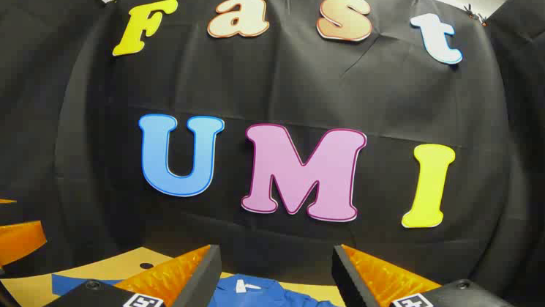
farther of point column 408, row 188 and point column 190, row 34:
point column 190, row 34
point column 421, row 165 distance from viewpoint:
0.617 meters
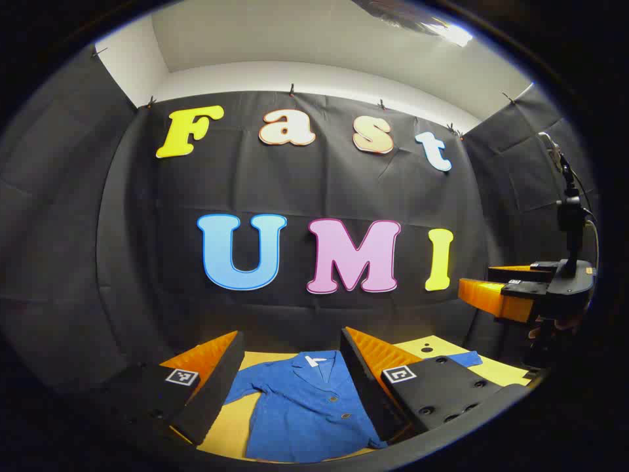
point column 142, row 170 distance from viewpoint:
0.605 meters
